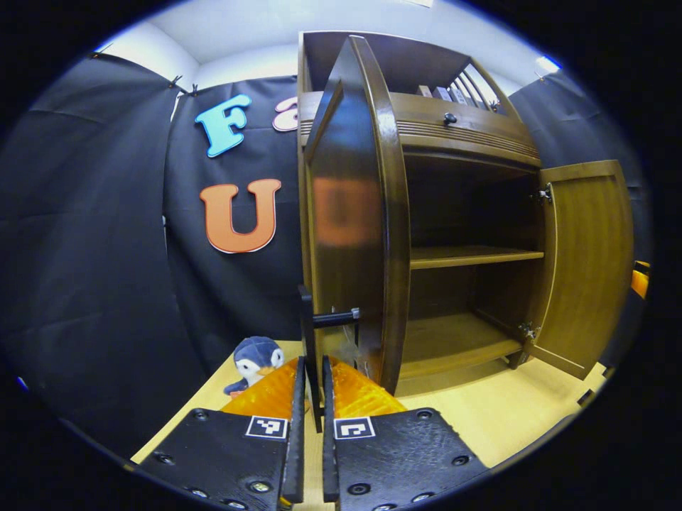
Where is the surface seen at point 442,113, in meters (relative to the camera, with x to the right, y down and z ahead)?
(0.208, -0.315, 0.330)

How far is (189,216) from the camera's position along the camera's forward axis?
0.688 m

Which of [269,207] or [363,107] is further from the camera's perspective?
[269,207]

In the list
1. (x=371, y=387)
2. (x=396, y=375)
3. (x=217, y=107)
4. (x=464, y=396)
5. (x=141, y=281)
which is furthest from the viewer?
(x=217, y=107)

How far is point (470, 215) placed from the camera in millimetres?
658

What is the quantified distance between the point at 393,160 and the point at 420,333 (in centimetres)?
63.5

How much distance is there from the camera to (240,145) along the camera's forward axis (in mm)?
726

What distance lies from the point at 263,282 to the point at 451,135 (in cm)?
78.0

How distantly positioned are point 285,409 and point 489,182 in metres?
0.702

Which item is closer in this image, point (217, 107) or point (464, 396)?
point (464, 396)

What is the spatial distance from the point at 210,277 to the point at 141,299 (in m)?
0.293

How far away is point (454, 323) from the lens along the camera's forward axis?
65.2 centimetres

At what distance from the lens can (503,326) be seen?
1.750ft

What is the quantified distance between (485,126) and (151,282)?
40.25 inches

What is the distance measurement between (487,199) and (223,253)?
93.2cm

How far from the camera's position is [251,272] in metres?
0.790

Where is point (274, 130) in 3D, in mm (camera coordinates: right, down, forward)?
(-251, -564, 748)

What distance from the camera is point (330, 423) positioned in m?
0.063

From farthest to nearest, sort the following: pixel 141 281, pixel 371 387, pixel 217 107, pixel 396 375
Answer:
pixel 217 107
pixel 141 281
pixel 396 375
pixel 371 387

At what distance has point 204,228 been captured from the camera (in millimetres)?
721

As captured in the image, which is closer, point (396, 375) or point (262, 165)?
point (396, 375)

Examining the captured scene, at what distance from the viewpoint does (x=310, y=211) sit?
0.340m

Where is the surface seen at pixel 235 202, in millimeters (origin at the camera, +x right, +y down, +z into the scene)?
(-384, -224, 751)
